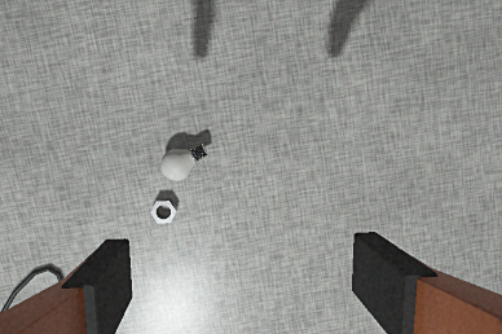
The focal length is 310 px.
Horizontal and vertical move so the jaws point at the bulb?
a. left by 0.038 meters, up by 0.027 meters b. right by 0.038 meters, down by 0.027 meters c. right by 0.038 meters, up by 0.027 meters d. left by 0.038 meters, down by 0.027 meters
a
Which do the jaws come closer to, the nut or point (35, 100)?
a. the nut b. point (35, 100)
a
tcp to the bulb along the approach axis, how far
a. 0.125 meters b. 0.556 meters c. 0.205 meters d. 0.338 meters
a
